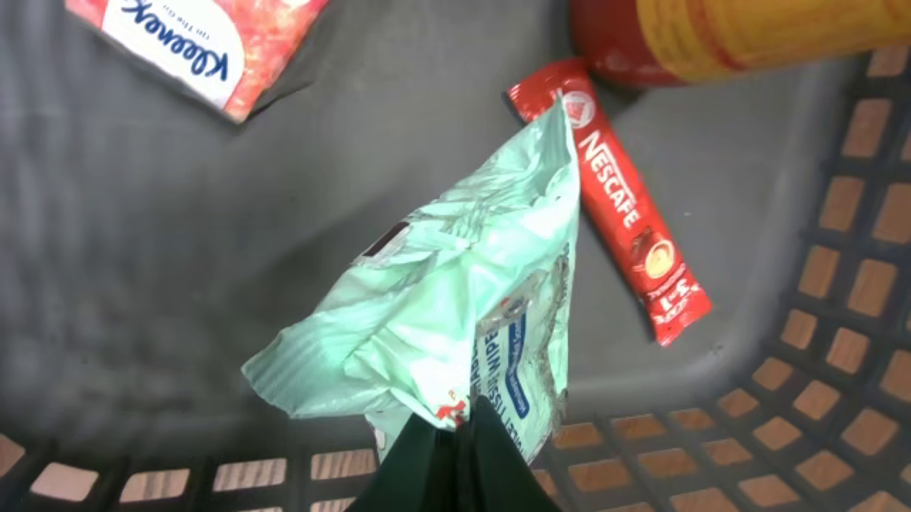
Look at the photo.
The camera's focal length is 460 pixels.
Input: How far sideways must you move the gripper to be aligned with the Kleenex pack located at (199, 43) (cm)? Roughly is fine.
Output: Best guess: 8 cm to the left.
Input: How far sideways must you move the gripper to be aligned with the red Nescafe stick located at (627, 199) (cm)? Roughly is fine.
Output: Best guess: 8 cm to the right.
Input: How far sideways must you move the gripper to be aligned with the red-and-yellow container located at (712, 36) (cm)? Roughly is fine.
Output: Best guess: 7 cm to the right.
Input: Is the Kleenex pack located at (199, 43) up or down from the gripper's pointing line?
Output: Move the gripper up.
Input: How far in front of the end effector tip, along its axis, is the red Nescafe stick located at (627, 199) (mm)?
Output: 131 mm in the pointing direction.
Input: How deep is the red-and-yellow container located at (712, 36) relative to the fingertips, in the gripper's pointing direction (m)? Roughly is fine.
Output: Around 0.08 m to go.
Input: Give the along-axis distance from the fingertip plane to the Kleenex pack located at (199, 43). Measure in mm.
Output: 89 mm more.
